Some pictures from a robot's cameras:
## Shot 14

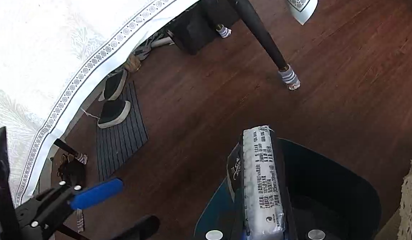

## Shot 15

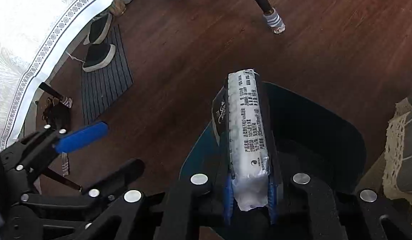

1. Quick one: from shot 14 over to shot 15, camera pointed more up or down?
down
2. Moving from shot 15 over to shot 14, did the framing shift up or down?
up
